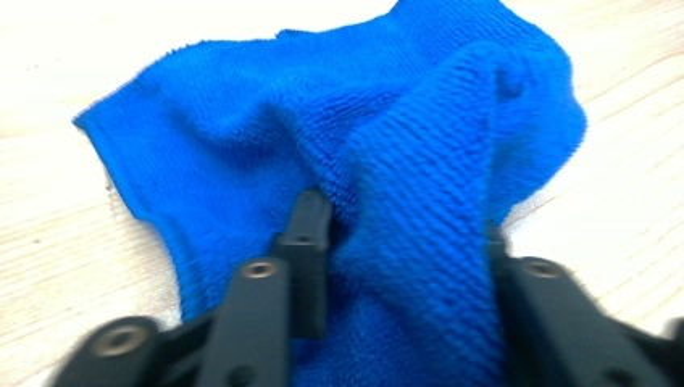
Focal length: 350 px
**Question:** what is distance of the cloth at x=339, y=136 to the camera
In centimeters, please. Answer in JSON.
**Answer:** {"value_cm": 10.0}

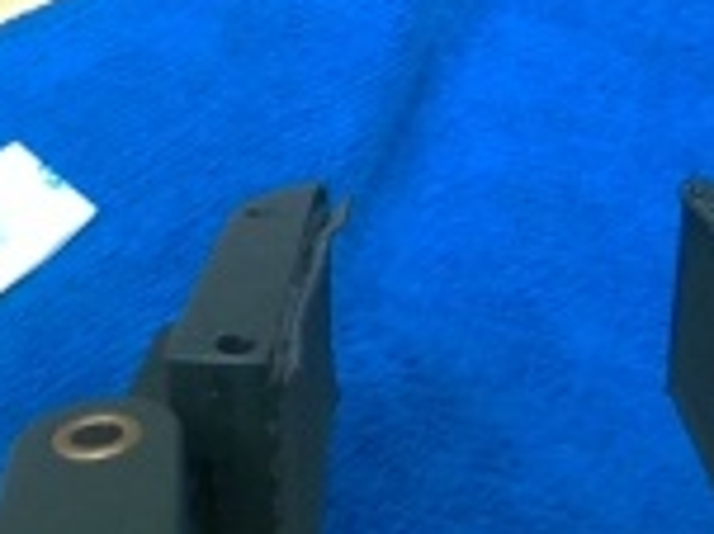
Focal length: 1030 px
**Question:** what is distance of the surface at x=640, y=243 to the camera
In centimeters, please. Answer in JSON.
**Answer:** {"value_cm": 16.5}

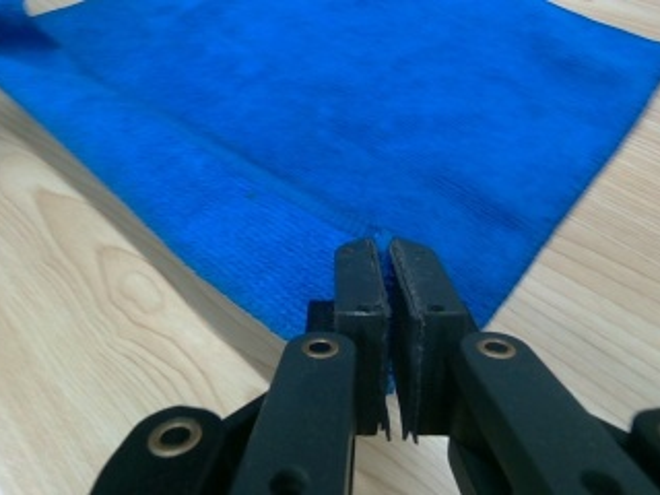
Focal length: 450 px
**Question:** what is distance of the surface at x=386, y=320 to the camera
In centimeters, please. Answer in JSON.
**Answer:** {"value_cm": 7.9}

